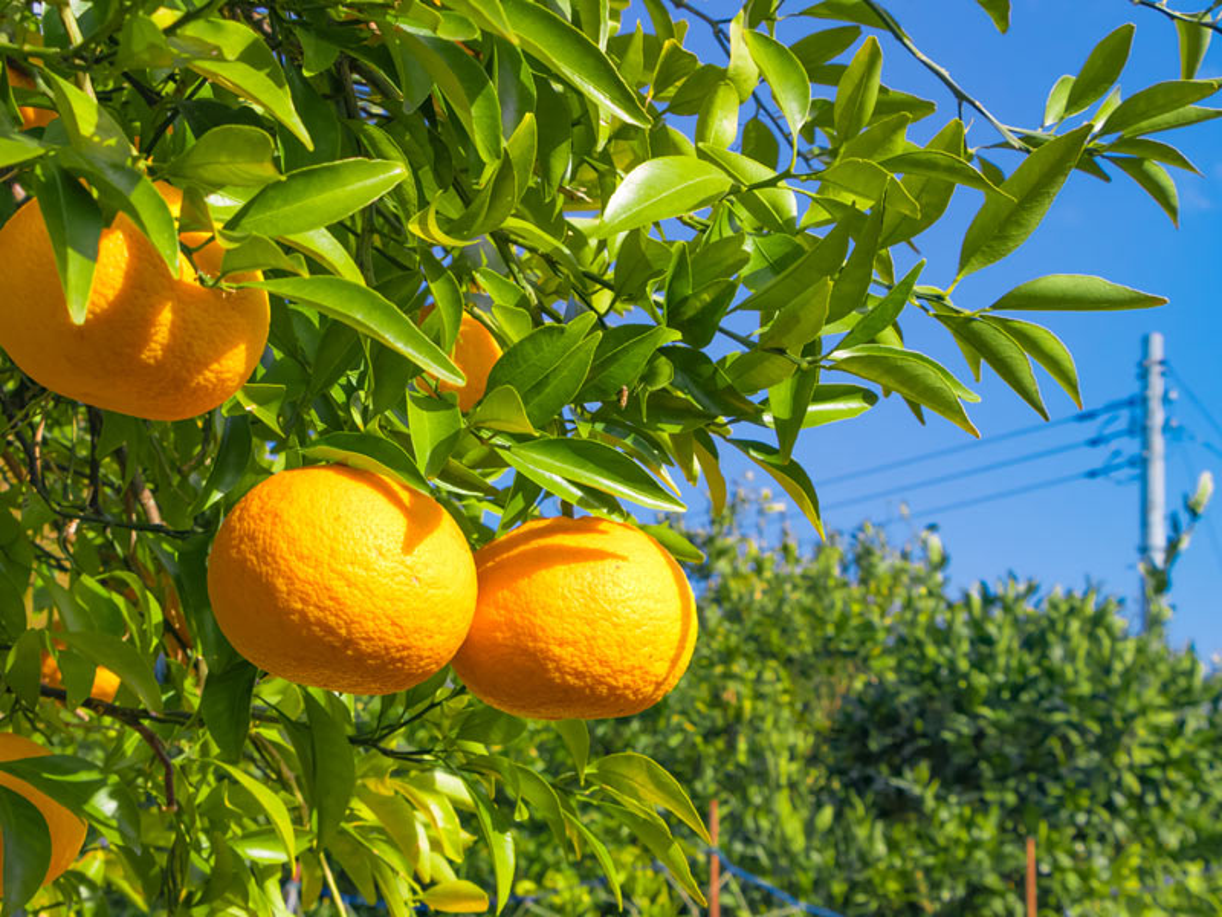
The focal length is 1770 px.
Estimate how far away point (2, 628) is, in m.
0.787
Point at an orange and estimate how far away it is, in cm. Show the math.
Location: (342, 581)
Opposite edges: (214, 554), (474, 609)
Size in the image = √((474 - 214)² + (609 - 554)²) = 266 px
Actual size ≈ 8.6 cm
Depth = focal length × actual size / size in the image = 1770 × 8.6 / 266 = 57.2 cm
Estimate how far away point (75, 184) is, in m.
0.510
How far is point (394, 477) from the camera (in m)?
0.590
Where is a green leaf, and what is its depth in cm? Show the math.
Location: (365, 318)
Opposite edges: (245, 283), (465, 376)
Size in the image = √((465 - 245)² + (376 - 283)²) = 239 px
Actual size ≈ 7.2 cm
Depth = focal length × actual size / size in the image = 1770 × 7.2 / 239 = 53.3 cm
